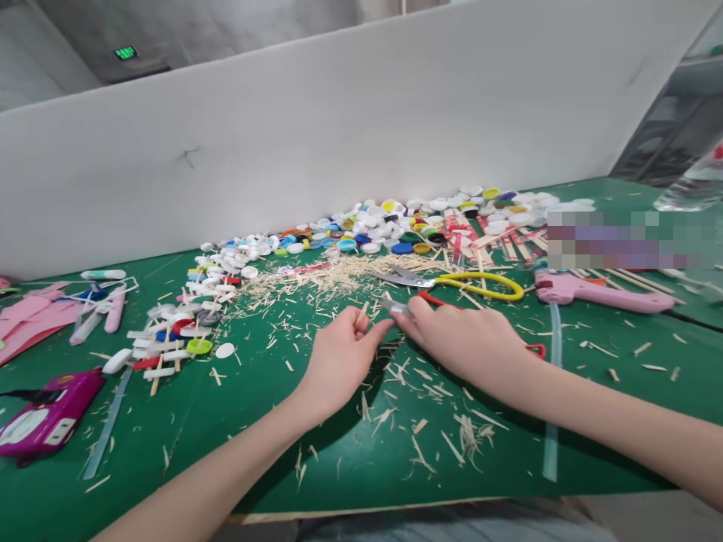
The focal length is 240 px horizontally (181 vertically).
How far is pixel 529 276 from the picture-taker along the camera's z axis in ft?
1.238

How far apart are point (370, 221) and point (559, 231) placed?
0.501 m

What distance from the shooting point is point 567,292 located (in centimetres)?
32.0

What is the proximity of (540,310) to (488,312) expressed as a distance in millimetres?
132

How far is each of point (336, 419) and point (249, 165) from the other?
25.81 inches

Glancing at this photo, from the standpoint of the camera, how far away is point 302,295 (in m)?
0.393

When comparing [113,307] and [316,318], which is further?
[113,307]

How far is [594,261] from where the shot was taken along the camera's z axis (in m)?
0.612

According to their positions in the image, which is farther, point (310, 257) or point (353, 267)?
point (310, 257)

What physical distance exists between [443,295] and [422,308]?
0.111 meters

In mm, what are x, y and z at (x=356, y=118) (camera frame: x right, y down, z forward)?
(-15, -465, 548)

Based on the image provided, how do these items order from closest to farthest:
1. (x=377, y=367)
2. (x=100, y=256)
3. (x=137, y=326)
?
(x=377, y=367)
(x=137, y=326)
(x=100, y=256)

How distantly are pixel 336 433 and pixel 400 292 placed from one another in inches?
9.25

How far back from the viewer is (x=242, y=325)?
0.347 m

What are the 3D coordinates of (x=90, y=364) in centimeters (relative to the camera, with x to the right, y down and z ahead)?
(-41.0, 18.8, 30.7)

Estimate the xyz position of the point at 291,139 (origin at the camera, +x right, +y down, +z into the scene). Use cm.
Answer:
(-16.5, -40.2, 53.1)

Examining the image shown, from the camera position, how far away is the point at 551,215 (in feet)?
2.318

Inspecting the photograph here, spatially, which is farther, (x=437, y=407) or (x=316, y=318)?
(x=316, y=318)

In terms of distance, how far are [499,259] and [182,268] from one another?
669 mm

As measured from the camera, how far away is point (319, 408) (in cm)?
19.2

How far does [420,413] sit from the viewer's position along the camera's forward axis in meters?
0.230

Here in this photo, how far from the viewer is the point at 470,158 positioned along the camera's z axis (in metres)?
0.597

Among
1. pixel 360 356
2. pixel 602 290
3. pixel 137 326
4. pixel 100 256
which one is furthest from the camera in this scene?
pixel 100 256
